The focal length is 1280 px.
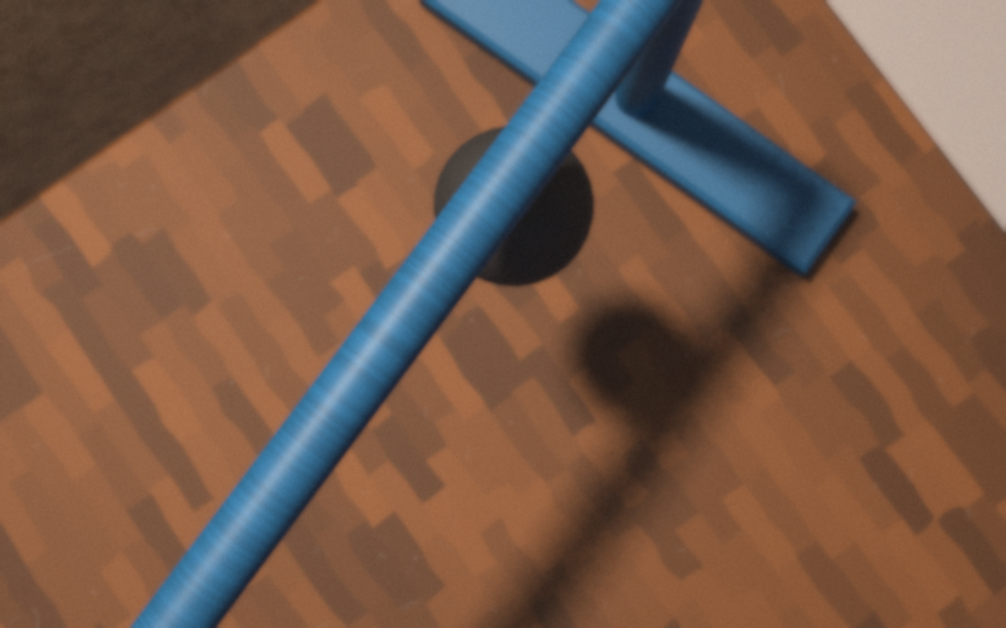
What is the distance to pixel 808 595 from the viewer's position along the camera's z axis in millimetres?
422

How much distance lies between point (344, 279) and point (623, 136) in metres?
0.106

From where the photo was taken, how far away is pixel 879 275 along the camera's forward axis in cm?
43.3

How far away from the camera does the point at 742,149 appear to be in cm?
42.5

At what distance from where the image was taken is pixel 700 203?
43.2 centimetres

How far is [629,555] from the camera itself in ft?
1.390

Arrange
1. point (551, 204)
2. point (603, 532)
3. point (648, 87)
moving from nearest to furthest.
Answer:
point (551, 204) < point (648, 87) < point (603, 532)

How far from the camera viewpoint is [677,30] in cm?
33.7

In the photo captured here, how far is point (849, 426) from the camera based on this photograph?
1.404 ft

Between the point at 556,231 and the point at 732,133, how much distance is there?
14.7cm

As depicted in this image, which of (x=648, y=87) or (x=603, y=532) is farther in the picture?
(x=603, y=532)

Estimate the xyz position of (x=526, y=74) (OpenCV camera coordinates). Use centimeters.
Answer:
(0.8, -8.1, 43.1)

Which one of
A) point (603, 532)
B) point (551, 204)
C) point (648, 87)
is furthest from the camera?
point (603, 532)

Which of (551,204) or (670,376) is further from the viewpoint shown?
(670,376)

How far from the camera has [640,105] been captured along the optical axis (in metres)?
0.411

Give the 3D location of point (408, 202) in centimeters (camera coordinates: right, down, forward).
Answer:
(-3.2, -3.8, 43.6)

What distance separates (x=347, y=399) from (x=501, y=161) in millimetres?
59

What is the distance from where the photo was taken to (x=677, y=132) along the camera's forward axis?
16.77 inches

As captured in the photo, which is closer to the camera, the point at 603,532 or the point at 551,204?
the point at 551,204

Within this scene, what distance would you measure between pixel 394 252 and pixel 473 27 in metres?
0.080

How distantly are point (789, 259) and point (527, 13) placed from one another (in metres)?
0.120

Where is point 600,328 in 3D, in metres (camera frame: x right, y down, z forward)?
(0.033, 0.005, 0.431)
